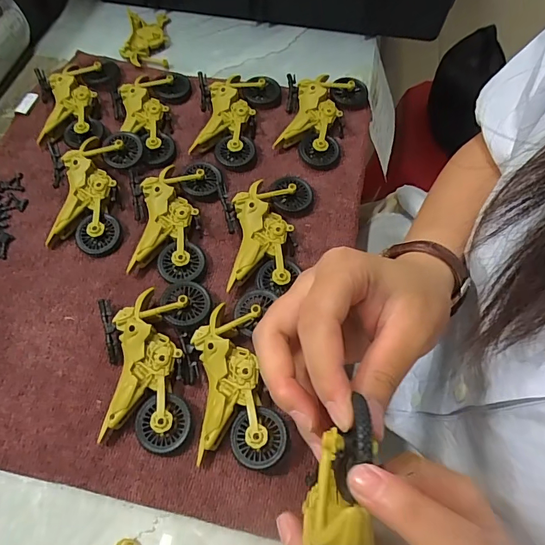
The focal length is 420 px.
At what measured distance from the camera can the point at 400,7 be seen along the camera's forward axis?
444 millimetres

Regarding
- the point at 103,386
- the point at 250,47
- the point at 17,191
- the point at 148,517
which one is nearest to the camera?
the point at 148,517

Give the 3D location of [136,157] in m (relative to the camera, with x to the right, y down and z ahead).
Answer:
(-0.122, -0.102, 0.368)

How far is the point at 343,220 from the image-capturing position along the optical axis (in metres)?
0.36

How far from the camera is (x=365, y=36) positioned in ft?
1.59

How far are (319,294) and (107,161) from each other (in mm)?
273

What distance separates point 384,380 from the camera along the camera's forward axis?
0.573ft

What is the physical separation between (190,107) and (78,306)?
0.738ft

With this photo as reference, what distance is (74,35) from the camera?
1.550ft

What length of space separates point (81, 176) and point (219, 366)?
8.00 inches

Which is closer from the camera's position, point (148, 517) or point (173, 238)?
point (148, 517)

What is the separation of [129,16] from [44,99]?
15.6cm

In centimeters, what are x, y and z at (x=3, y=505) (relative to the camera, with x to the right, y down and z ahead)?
(-17.2, 14.9, 26.1)

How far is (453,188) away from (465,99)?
1.958ft

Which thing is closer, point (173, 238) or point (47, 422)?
point (47, 422)

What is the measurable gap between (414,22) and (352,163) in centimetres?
20.8

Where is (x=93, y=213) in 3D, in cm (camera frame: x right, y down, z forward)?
(-14.9, -4.9, 34.1)

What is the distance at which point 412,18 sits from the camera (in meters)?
0.46

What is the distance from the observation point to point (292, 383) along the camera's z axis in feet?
0.57

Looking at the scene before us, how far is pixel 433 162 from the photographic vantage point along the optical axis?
0.81 metres

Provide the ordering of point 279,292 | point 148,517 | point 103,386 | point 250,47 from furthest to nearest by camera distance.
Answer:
point 250,47 → point 279,292 → point 103,386 → point 148,517

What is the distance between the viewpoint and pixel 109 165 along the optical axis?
365mm

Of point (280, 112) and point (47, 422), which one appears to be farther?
point (280, 112)
